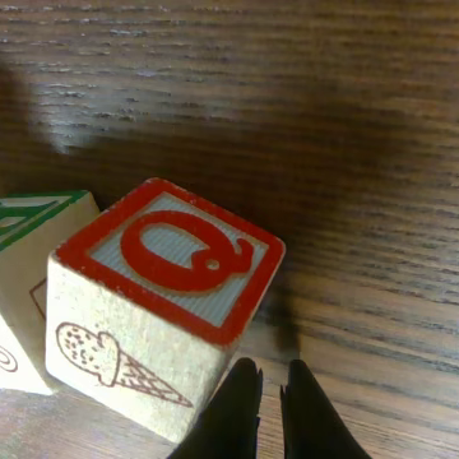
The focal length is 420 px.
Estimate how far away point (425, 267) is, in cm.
7.4
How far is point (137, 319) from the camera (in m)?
0.061
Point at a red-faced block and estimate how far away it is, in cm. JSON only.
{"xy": [161, 273], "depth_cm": 6.5}
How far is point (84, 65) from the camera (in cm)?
7.5
